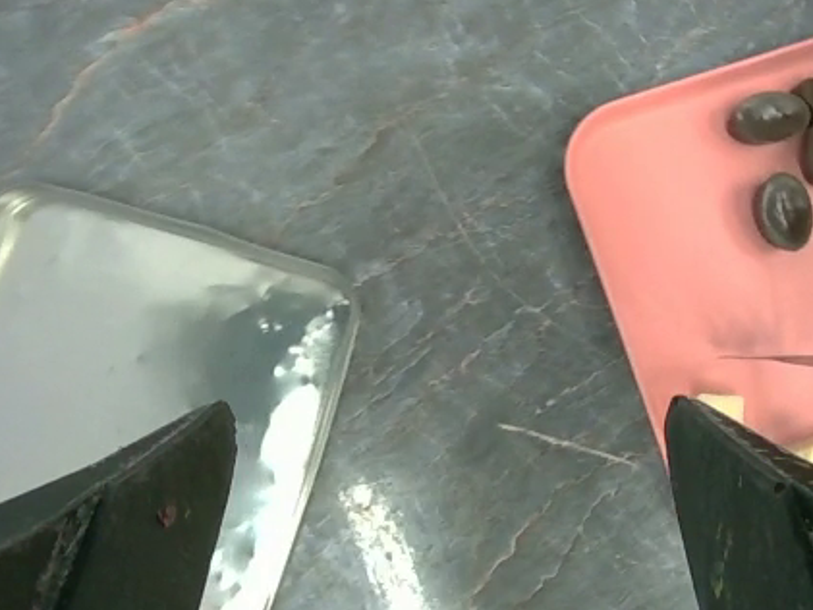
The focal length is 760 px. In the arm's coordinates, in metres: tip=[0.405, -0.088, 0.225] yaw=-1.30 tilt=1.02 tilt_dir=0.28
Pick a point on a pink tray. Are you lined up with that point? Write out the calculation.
Pink tray: pixel (701, 292)
Going straight down, the gripper lands at: (460, 426)
Gap right in the picture ≈ 0.116 m
Gap up in the picture ≈ 0.063 m
Picture right, in the arm's axes = (cos(yaw), sin(yaw)) = (cos(-1.30), sin(-1.30)) = (0.267, -0.964)
Picture up, in the arm's axes = (-sin(yaw), cos(yaw)) = (0.964, 0.267)
Move = gap right × picture right + gap up × picture up = 0.116 × (0.267, -0.964) + 0.063 × (0.964, 0.267) = (0.092, -0.095) m
Goal = tip + move = (0.405, -0.088) + (0.092, -0.095) = (0.497, -0.183) m
Length of the move = √(0.092² + (-0.095)²) = 0.132 m
Lined up (within 0.02 m)? 0.132 ≥ 0.02, so no
